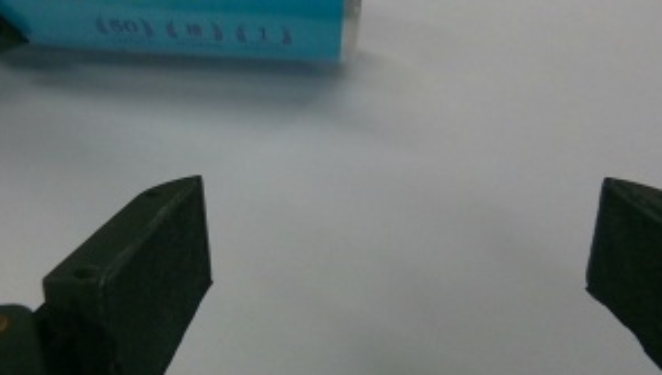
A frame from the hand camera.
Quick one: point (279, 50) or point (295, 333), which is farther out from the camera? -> Point (279, 50)
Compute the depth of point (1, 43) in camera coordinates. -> 19.1 cm
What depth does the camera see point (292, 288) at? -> 16.1 cm
